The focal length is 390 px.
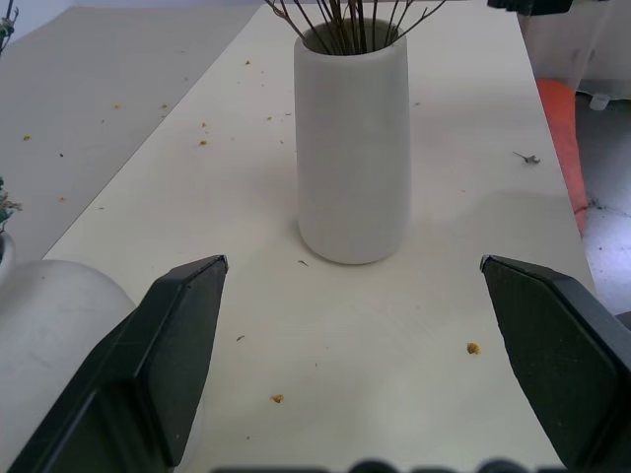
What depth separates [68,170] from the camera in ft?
1.261

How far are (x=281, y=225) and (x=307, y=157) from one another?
0.094 m

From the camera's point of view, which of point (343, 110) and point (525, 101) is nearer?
point (343, 110)

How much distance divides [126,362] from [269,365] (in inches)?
7.10

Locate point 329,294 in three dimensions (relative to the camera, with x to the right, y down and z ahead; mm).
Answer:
(10, 37, 259)

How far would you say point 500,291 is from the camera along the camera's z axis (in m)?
0.094

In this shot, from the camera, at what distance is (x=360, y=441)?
0.199 meters

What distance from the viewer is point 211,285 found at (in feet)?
0.297

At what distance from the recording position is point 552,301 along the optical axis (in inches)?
2.90

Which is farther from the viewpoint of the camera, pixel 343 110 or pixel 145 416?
pixel 343 110

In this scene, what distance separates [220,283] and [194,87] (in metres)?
0.442

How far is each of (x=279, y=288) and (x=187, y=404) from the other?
0.636 feet

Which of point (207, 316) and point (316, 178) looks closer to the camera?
point (207, 316)

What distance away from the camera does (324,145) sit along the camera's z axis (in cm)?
20.8

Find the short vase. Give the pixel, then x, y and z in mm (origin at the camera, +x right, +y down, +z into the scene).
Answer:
[49,326], at (-88, 29, 128)

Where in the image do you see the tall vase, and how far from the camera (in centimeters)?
(352, 148), 20.8 centimeters

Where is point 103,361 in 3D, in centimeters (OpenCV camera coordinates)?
(-3.4, 1.9, 6.1)

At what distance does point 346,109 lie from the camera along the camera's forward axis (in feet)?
0.633

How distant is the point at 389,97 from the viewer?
199 millimetres
